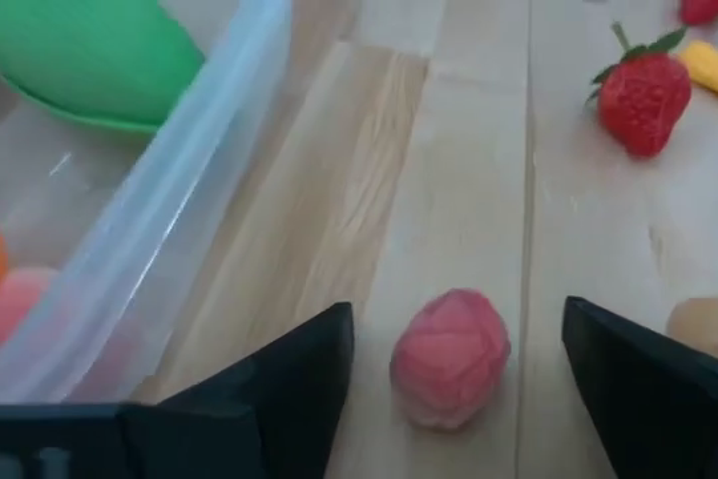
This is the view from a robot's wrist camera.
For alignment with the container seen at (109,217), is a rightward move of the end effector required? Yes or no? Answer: no
